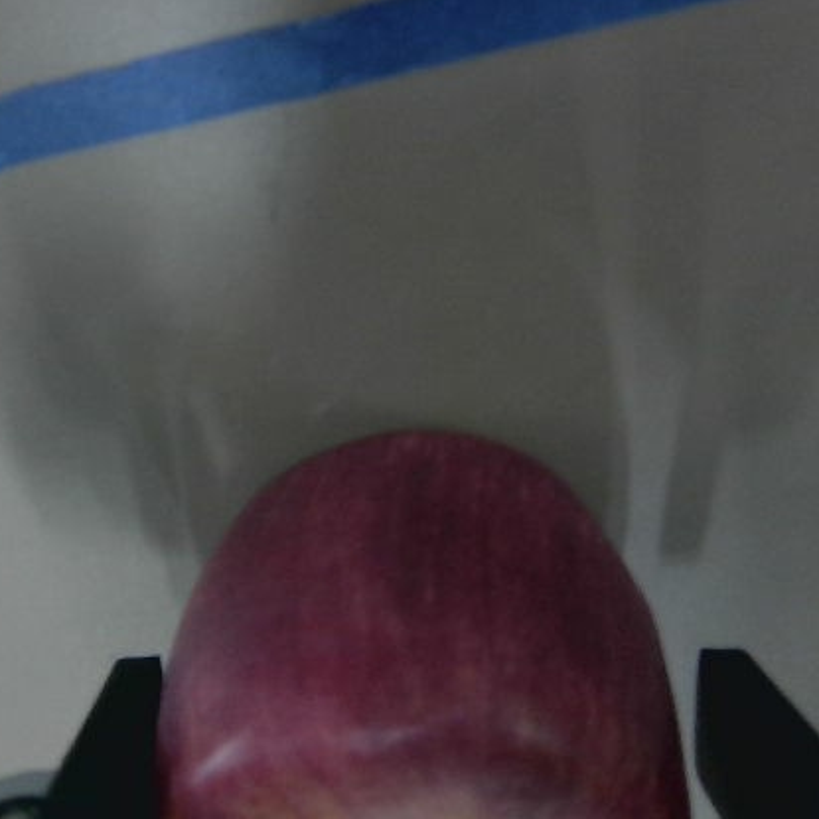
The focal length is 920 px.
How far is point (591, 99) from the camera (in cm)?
12.2
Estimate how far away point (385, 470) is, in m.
0.137
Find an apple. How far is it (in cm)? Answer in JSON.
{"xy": [417, 640], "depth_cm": 11.5}
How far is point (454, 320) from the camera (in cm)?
13.7
